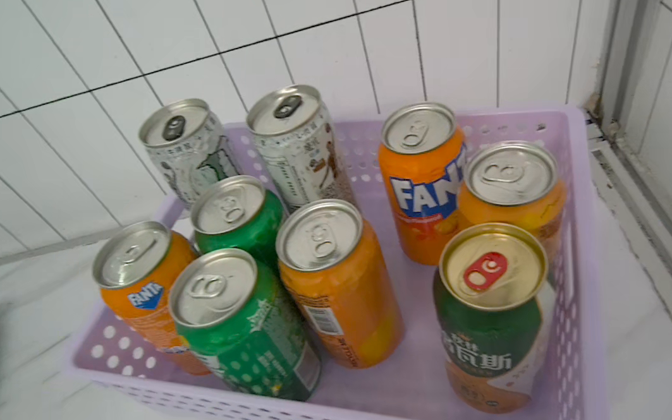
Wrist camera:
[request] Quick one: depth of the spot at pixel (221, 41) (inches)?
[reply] 17.5 in
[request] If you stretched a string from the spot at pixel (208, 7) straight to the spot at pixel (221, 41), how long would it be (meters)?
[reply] 0.028 m
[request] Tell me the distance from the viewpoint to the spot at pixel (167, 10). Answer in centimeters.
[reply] 43.3 cm
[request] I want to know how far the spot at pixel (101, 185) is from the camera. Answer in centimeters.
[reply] 56.1 cm
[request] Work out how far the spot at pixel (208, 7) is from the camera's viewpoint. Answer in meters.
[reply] 0.426 m
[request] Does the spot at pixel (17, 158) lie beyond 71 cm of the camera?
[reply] no
